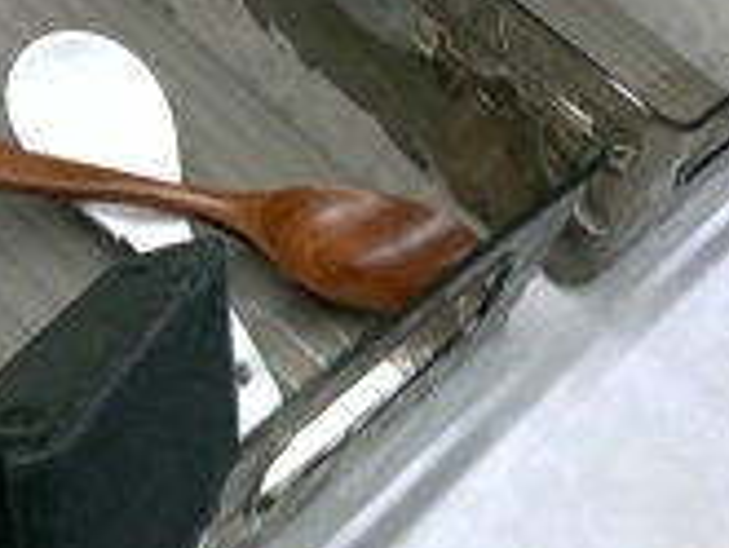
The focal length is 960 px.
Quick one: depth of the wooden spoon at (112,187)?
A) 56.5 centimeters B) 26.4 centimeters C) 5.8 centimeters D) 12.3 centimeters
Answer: B)
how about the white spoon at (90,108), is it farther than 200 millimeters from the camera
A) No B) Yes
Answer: B)
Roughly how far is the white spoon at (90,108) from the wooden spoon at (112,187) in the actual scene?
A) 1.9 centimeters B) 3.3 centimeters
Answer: B)
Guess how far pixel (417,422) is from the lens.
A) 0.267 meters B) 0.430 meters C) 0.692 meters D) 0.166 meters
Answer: A)
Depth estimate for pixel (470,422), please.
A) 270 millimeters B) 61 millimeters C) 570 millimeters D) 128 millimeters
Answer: A)
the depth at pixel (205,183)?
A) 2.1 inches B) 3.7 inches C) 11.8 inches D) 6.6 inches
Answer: C)
